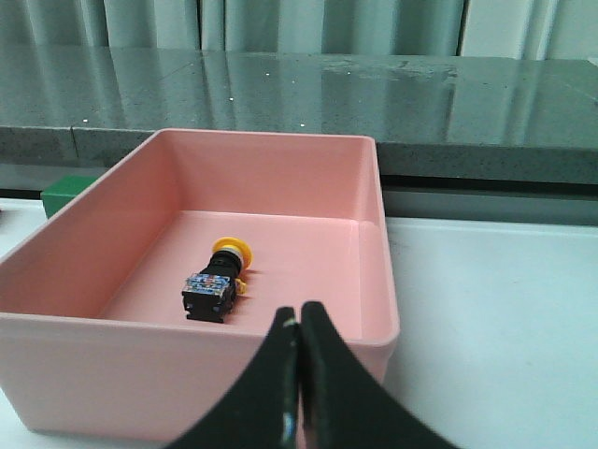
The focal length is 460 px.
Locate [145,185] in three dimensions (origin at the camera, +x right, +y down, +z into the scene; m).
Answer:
(-0.152, -0.028, 0.467)

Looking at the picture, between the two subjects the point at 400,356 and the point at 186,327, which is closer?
the point at 186,327

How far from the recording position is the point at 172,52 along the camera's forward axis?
1060 mm

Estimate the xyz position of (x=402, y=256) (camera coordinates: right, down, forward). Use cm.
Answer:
(11.0, 4.4, 47.5)

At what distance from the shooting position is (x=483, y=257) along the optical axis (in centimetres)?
47.6

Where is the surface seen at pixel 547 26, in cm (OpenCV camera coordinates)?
(54.8, -40.8, 101.3)

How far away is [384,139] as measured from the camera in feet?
1.68

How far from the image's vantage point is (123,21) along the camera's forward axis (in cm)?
112.0

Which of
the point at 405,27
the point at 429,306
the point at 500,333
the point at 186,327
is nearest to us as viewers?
the point at 186,327

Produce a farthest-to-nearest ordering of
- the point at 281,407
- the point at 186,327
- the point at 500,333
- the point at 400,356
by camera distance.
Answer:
the point at 500,333 > the point at 400,356 > the point at 186,327 > the point at 281,407

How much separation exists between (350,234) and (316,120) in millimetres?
164

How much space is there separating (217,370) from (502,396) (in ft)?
0.67

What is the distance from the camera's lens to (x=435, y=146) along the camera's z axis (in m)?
0.50

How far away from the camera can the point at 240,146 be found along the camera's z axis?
50.9cm

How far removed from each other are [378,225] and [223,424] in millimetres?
285

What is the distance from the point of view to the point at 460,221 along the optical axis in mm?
545

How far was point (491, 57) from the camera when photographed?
3.476 ft

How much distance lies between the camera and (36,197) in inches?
23.27

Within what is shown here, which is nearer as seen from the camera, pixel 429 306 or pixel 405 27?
pixel 429 306

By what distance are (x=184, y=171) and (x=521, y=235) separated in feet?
1.27

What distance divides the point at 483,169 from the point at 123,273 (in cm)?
38.7

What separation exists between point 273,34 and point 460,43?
44.8 cm

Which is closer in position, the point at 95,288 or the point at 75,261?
the point at 75,261
